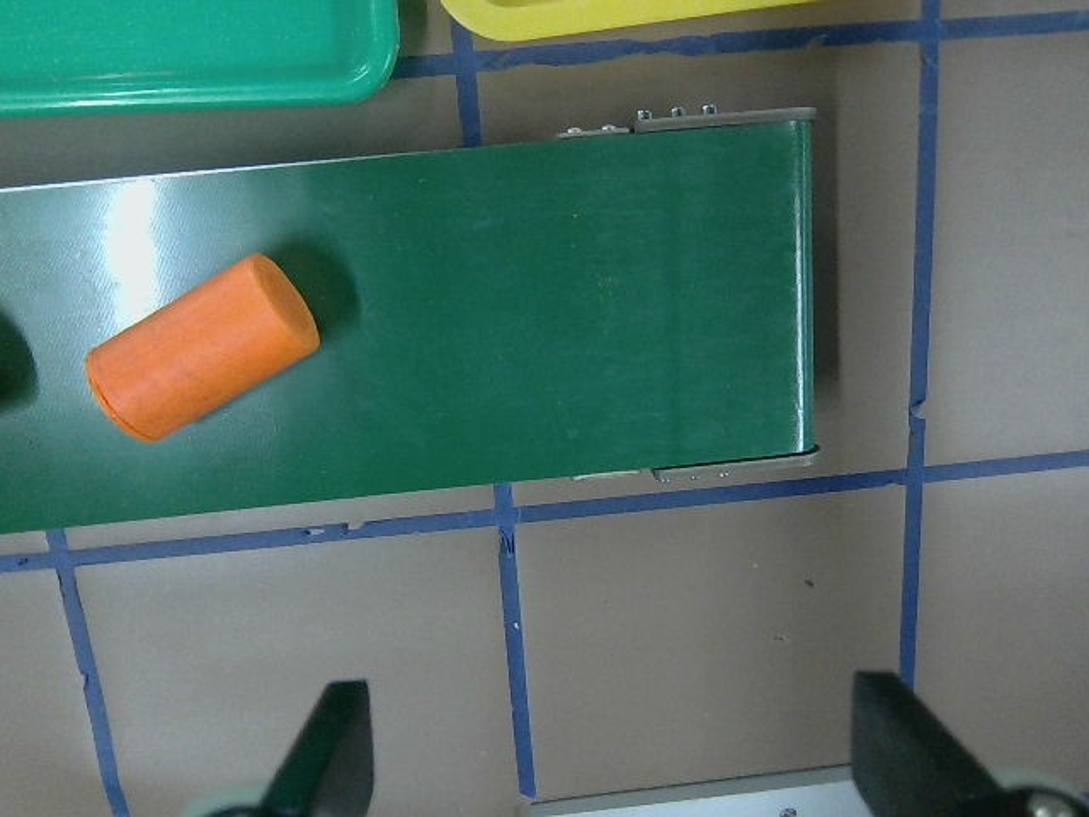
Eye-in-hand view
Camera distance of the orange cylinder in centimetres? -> 32.5 cm
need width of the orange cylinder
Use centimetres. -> 4.6 cm
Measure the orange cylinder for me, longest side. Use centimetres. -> 9.2 cm
